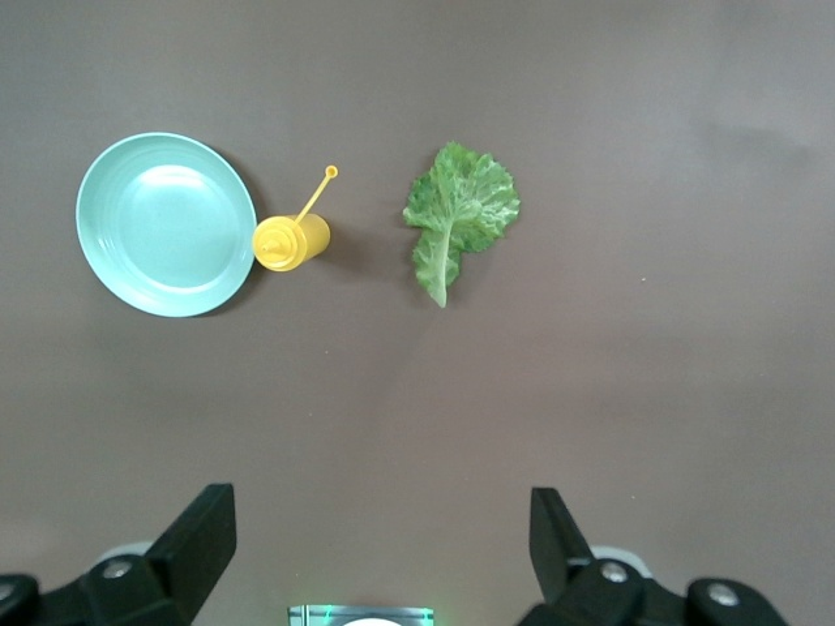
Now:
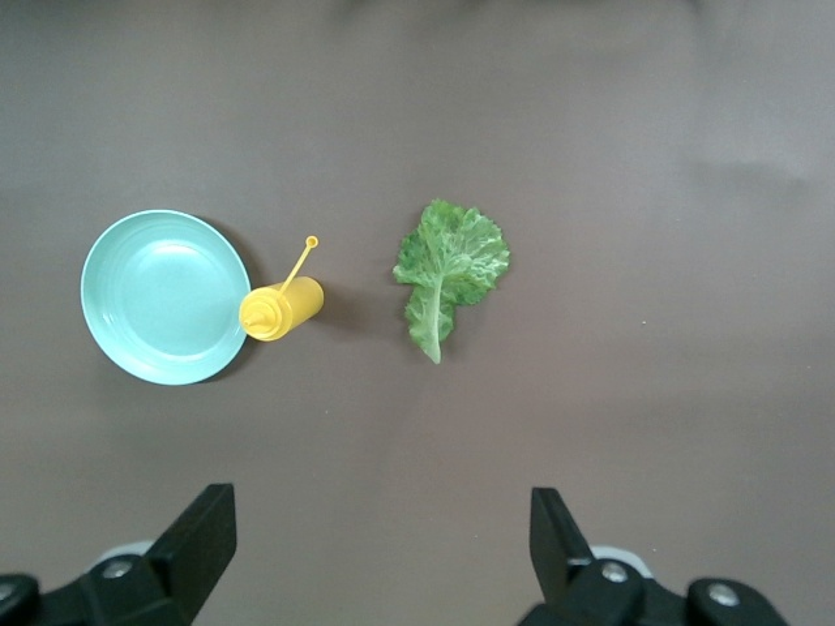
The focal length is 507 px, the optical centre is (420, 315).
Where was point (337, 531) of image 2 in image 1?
[330, 469]
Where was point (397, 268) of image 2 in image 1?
[406, 210]
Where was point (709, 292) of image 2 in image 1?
[707, 253]
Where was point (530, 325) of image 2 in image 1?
[533, 275]
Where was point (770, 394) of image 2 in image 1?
[754, 355]
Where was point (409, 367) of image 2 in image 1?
[411, 310]
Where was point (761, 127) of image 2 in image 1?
[774, 91]
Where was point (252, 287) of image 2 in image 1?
[259, 219]
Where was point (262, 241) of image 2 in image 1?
[270, 174]
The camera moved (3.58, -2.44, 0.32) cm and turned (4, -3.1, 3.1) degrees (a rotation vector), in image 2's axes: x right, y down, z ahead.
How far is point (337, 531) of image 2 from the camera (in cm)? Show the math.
In image 1: (330, 469)
Lens distortion: small
Corrected for the turn = (330, 469) rotated by (-4, 3.1, -3.1) degrees = (366, 511)
Parallax in x = 366 − 337 = 29 px
Pixels from centre = 366 − 420 = -54 px
Depth = (focal length × move right − pixels from centre × move ahead) / parallax = (507 × 3.58 − (-54) × 0.32) / 29 = (1815.06 − (-17.28)) / 29 = 1832.34 / 29 = 63.2 cm
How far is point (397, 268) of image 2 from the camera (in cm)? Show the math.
In image 1: (406, 210)
Lens distortion: small
Corrected for the turn = (406, 210) rotated by (-4, 3.1, -3.1) degrees = (429, 247)
Parallax in x = 429 − 397 = 32 px
Pixels from centre = 429 − 420 = 9 px
Depth = (focal length × move right − pixels from centre × move ahead) / parallax = (507 × 3.58 − 9 × 0.32) / 32 = (1815.06 − 2.88) / 32 = 1812.18 / 32 = 56.6 cm
